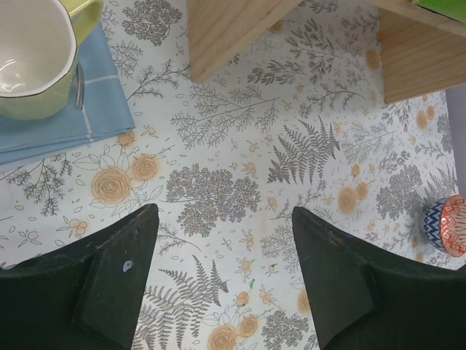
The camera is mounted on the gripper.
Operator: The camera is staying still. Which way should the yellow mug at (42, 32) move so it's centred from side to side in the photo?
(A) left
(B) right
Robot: (B) right
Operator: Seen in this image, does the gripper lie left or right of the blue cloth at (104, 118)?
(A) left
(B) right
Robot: (B) right
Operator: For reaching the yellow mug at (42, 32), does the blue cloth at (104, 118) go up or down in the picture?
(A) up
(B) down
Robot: (A) up
